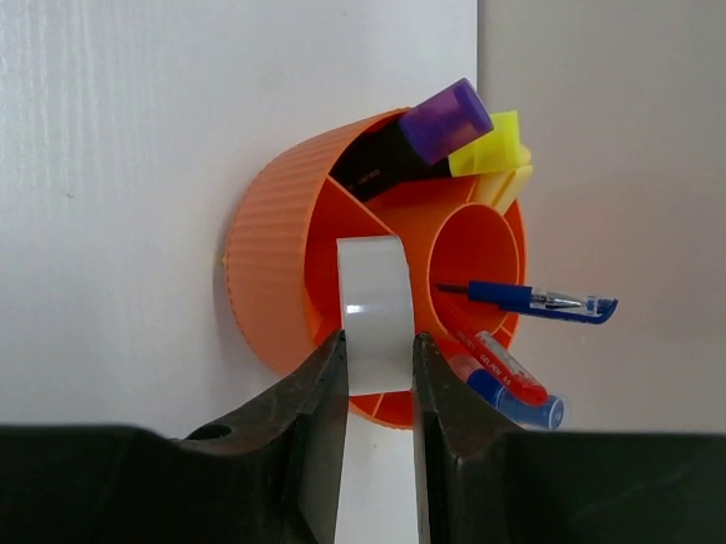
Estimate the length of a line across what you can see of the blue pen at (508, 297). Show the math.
Physical size ≈ 7.7 cm
Edge pixels: (437, 287), (612, 313)
Apparent size = √((612 − 437)² + (313 − 287)²) = 177 px
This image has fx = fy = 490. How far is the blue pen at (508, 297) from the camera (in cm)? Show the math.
Depth = focal length × physical size / apparent size = 490 × 7.7 / 177 = 21.3 cm
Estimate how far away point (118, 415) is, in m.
0.23
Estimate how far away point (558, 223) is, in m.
0.35
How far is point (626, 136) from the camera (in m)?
0.31
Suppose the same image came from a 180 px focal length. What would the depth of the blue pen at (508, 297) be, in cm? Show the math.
Depth = focal length × physical size / apparent size = 180 × 7.7 / 177 = 7.8 cm
